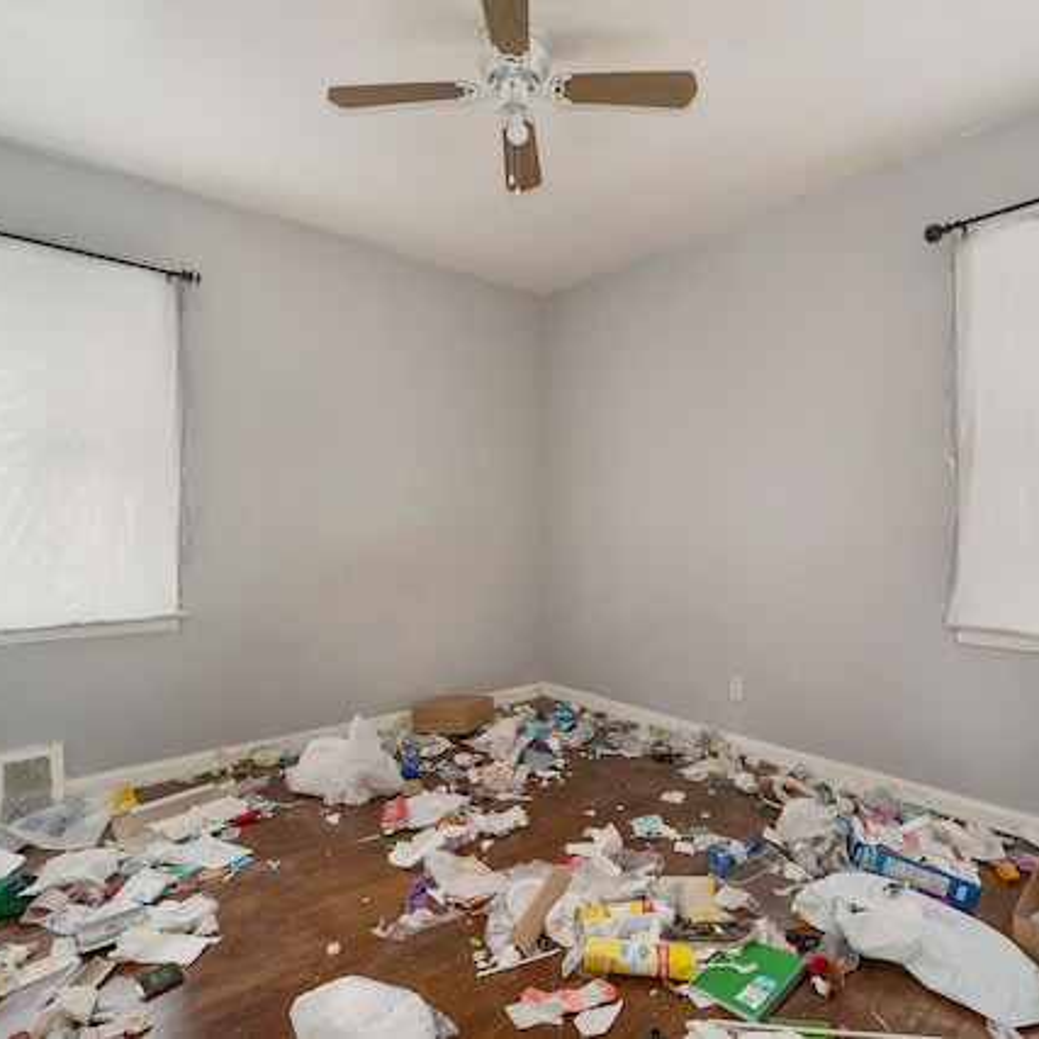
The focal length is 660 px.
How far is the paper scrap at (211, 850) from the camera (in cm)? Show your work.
Edges: (180, 852), (251, 852)
Actual span ≈ 24.3 cm
Apparent span = 251 - 180 = 71 px
Depth = focal length × actual span / apparent span = 660 × 24.3 / 71 = 225.9 cm
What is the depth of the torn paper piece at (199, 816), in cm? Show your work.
Edges: (154, 834), (249, 804)
Actual span ≈ 37.7 cm
Apparent span = √((249 - 154)² + (834 - 804)²) = 100 px
Depth = focal length × actual span / apparent span = 660 × 37.7 / 100 = 248.8 cm
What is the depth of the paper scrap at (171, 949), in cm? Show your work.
Edges: (110, 956), (218, 938)
Actual span ≈ 29.2 cm
Apparent span = √((218 - 110)² + (956 - 938)²) = 109 px
Depth = focal length × actual span / apparent span = 660 × 29.2 / 109 = 176.8 cm
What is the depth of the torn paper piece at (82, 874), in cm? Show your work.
Edges: (28, 893), (124, 854)
Actual span ≈ 33.0 cm
Apparent span = √((124 - 28)² + (893 - 854)²) = 104 px
Depth = focal length × actual span / apparent span = 660 × 33.0 / 104 = 209.4 cm
